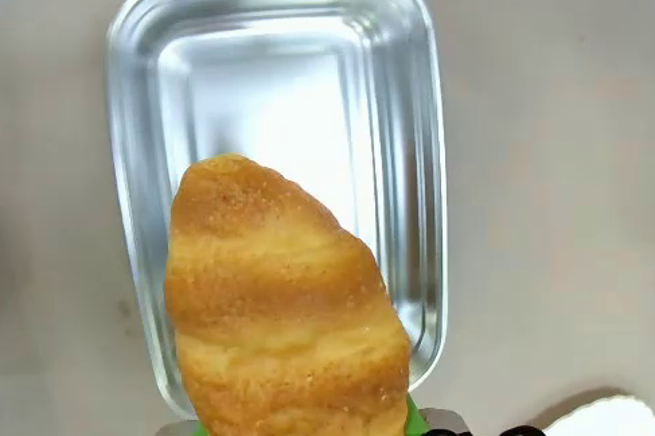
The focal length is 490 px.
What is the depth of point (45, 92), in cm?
21.0
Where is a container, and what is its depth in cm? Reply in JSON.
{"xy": [273, 74], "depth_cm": 21.9}
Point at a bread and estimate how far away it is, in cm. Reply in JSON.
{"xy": [287, 357], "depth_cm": 9.8}
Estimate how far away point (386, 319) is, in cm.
10.6
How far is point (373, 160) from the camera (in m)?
0.233
